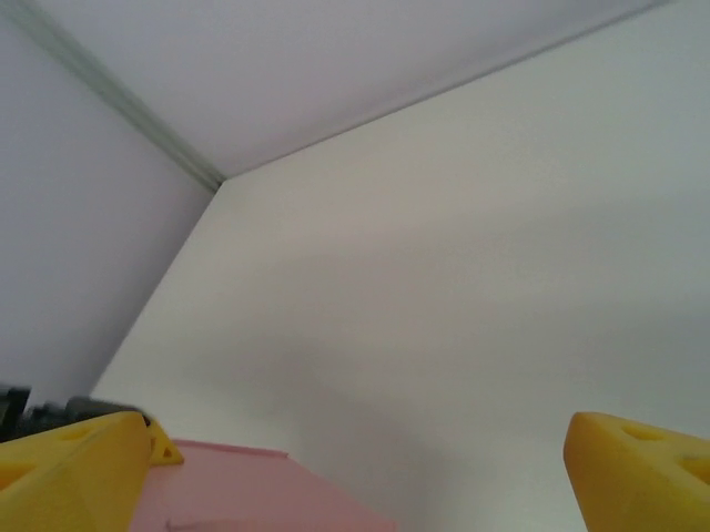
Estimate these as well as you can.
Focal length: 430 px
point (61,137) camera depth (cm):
73.0
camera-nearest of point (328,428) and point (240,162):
point (328,428)
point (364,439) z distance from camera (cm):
32.4
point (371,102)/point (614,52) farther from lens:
point (371,102)
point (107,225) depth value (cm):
77.3
